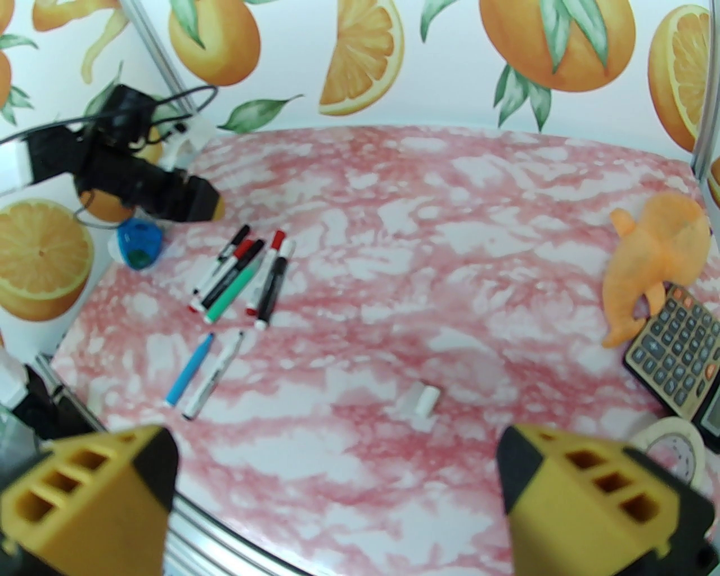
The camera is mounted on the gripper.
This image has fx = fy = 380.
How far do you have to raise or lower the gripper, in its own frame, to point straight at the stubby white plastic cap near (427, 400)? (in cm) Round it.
Go 19 centimeters down.
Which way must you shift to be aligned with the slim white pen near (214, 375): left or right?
Left, no doubt.
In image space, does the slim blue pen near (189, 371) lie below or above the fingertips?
The slim blue pen near (189, 371) appears above the fingertips in the picture.
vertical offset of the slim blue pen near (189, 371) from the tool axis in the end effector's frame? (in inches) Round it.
For the arm to point straight at the slim blue pen near (189, 371), its up/down shift in gripper coordinates is 10 inches down.
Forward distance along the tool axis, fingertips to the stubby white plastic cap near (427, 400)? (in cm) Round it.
About 19 centimeters.
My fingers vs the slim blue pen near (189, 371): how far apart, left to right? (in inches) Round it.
About 8 inches to the left, I think.
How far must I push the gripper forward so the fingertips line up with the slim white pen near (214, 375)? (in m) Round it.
0.28 meters.
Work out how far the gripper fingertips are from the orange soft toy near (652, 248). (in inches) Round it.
It's 16 inches.
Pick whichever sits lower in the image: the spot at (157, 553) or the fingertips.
The spot at (157, 553) is lower in the image.
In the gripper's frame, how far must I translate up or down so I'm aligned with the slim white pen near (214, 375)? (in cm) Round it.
The up/down offset of the slim white pen near (214, 375) from the tool axis, in gripper coordinates, is 24 centimeters down.
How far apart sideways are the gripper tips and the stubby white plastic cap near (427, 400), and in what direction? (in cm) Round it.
Roughly 9 centimeters to the right.
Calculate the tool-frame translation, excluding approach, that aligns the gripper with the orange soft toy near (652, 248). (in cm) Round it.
Move 34 centimeters to the right and 3 centimeters down.
